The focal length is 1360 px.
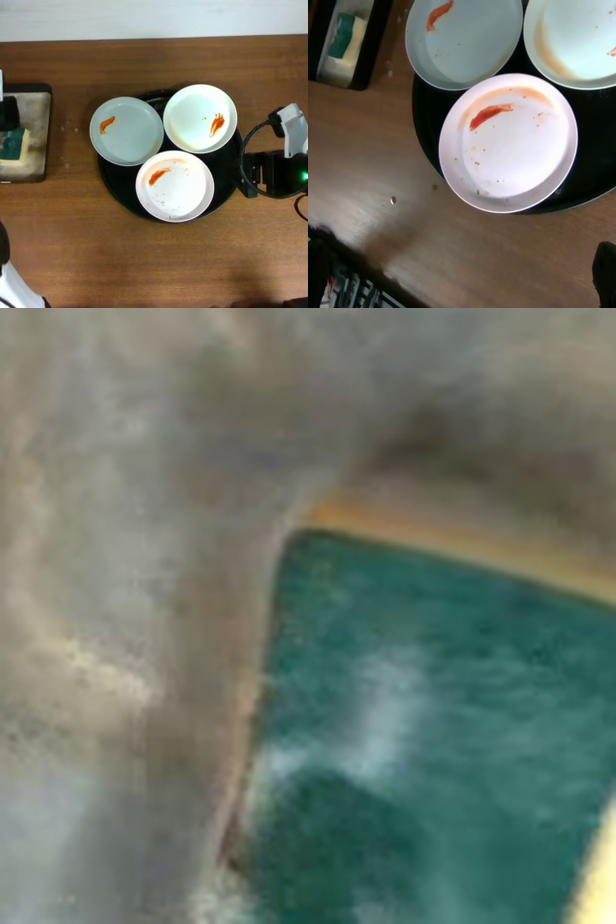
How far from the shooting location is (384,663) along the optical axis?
17.3 cm

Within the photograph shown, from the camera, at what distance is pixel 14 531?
21.1cm

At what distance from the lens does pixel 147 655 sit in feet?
0.688

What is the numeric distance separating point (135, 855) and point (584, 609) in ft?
0.274

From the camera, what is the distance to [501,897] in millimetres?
172

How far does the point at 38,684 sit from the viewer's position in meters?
0.213

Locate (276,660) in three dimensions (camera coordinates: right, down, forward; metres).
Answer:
(-0.004, 0.006, 0.179)

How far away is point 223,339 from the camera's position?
20.2 centimetres

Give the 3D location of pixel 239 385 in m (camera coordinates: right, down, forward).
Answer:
(-0.010, -0.034, 0.202)

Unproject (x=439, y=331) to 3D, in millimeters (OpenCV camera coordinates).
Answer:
(19, -42, 195)

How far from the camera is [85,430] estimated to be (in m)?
0.208

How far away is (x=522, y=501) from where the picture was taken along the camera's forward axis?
0.194 m

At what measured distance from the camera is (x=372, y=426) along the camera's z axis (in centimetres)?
19.7
